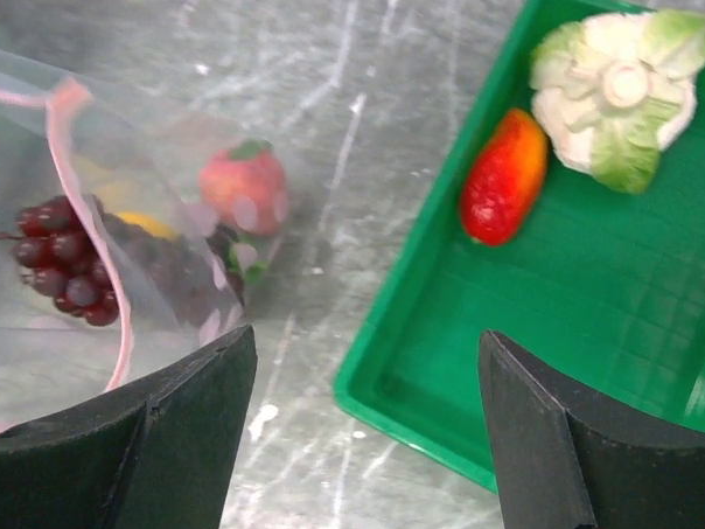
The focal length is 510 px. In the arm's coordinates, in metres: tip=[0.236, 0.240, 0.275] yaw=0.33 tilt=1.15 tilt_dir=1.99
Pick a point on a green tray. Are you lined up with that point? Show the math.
Green tray: pixel (629, 304)
Spot straight below the gripper: (450, 389)
Error right in the picture ≈ 0.141 m
Error up in the picture ≈ 0.063 m
Picture right, in the arm's axes = (cos(yaw), sin(yaw)) = (cos(0.33), sin(0.33)) = (0.946, 0.324)
Picture up, in the arm's axes = (-sin(yaw), cos(yaw)) = (-0.324, 0.946)
Move = error right × picture right + error up × picture up = 0.141 × (0.946, 0.324) + 0.063 × (-0.324, 0.946) = (0.113, 0.105) m
Target = tip + move = (0.236, 0.240) + (0.113, 0.105) = (0.349, 0.345) m
Length of the move = √(0.113² + 0.105²) = 0.154 m
Lined up (within 0.02 m)? 0.154 ≥ 0.02, so no
